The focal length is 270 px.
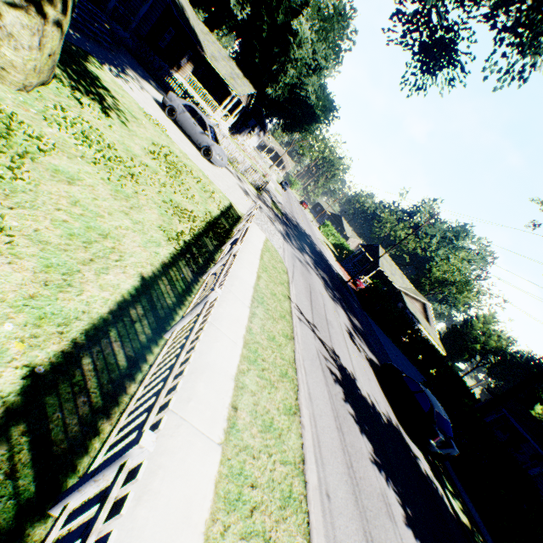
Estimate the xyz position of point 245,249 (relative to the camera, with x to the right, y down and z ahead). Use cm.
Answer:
(-103, -86, 1084)

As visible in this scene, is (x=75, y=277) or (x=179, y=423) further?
(x=75, y=277)

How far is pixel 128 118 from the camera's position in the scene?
1061cm

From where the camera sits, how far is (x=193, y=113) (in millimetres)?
16016

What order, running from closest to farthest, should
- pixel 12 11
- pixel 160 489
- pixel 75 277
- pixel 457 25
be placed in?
pixel 160 489
pixel 75 277
pixel 12 11
pixel 457 25

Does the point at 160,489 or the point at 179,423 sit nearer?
the point at 160,489

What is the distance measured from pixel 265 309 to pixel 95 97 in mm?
9339

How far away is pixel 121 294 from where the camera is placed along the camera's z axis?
4504 millimetres

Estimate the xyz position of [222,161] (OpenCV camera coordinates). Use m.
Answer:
(-3.04, -6.84, 16.89)

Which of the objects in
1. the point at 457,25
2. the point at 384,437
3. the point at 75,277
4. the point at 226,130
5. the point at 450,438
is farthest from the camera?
the point at 226,130

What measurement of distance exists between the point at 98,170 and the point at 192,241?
8.96 feet

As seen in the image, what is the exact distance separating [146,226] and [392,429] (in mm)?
11390

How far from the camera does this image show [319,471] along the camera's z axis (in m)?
5.50

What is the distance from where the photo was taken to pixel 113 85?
1192 centimetres

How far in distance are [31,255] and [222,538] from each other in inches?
170

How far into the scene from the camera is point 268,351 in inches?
270

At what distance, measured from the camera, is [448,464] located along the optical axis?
1346 centimetres

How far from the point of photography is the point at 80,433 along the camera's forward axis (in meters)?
2.84

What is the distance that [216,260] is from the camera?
7766 mm

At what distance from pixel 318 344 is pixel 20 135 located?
397 inches

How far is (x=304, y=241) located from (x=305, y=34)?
22.9m

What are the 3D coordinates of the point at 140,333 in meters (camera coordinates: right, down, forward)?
(-2.07, 0.97, 4.29)

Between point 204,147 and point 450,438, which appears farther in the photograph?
point 204,147
